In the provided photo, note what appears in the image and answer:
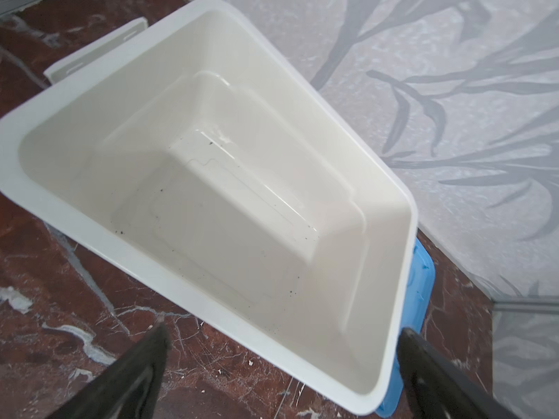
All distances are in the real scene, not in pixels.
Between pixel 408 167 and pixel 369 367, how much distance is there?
0.437m

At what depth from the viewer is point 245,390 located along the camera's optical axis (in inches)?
12.27

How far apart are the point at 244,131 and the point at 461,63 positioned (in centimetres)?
34.7

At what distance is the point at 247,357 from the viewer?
0.323m

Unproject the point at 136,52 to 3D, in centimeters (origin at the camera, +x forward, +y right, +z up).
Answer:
(17.6, -10.7, 11.0)

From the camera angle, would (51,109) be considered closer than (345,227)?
Yes

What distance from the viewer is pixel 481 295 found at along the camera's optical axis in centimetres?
65.7

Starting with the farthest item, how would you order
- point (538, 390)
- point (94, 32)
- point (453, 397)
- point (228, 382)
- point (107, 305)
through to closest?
point (538, 390)
point (94, 32)
point (228, 382)
point (107, 305)
point (453, 397)

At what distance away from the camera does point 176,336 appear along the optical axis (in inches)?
11.42

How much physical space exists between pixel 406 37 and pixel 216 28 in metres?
0.302

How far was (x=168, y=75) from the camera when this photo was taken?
22.7cm

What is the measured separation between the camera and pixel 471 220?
0.559m

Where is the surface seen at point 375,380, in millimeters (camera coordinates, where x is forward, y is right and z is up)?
(207, 84, -141)

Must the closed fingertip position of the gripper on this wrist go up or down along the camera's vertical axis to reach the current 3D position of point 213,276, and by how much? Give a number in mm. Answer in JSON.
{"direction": "down", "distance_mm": 36}

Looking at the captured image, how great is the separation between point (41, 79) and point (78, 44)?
0.067 meters

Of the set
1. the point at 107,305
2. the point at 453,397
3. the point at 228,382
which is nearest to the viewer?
the point at 453,397

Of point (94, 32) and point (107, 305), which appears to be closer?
point (107, 305)

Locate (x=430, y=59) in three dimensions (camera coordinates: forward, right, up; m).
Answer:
(0.372, 0.241, 0.223)

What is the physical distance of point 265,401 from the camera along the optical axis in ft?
1.048

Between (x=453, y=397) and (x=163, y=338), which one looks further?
(x=163, y=338)

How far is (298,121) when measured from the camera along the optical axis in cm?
29.2

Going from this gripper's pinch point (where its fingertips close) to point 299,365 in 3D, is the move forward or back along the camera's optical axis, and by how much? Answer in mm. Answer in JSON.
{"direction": "forward", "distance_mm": 81}

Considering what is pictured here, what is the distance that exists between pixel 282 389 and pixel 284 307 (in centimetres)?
10.1

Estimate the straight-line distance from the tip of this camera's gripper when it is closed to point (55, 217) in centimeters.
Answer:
13.7

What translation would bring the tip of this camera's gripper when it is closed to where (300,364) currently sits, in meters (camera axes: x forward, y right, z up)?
(0.081, 0.016, -0.057)

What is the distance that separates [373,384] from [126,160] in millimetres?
317

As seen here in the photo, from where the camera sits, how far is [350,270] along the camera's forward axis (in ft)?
1.036
